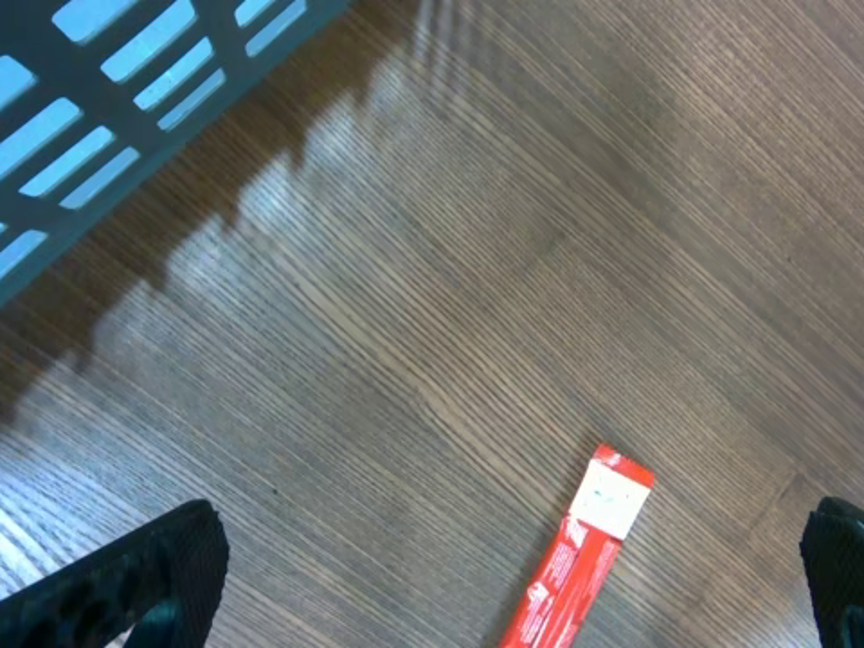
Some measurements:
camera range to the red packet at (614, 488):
258 millimeters.
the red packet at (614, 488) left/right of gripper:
Right.
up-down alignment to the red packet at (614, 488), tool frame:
Down: 106 millimeters.
